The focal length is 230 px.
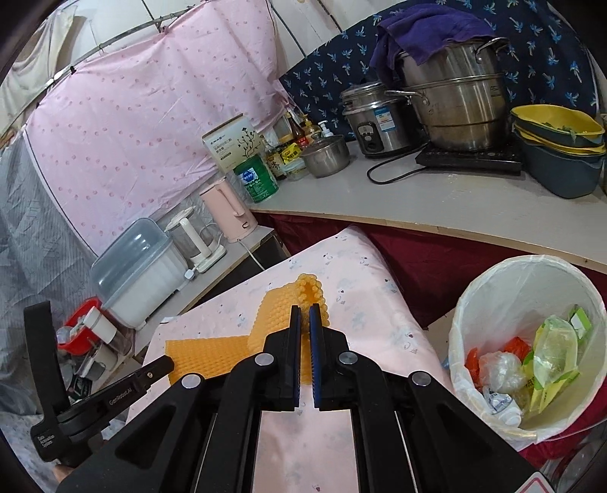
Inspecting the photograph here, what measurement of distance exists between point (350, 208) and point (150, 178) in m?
0.852

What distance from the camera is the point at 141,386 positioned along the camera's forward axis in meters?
0.124

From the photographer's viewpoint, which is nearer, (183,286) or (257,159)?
(183,286)

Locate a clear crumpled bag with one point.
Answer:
[501, 372]

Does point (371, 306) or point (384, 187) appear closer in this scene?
point (371, 306)

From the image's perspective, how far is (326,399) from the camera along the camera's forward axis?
2.56 inches

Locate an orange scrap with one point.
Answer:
(514, 347)

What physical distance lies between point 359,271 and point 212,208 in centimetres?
66.7

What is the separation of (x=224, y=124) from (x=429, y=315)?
1060 millimetres

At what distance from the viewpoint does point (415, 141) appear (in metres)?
0.652

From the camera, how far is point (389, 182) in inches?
21.90

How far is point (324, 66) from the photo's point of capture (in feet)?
2.688

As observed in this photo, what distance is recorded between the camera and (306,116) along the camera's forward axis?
1013 mm

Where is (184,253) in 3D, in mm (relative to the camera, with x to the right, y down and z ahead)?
(-489, -5, 867)

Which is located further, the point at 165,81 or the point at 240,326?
the point at 165,81

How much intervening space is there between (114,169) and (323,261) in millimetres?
945

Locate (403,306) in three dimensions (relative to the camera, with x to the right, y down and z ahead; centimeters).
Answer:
(14.2, 7.4, 31.4)

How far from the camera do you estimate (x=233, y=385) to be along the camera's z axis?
6.3cm

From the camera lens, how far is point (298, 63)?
87.9 centimetres
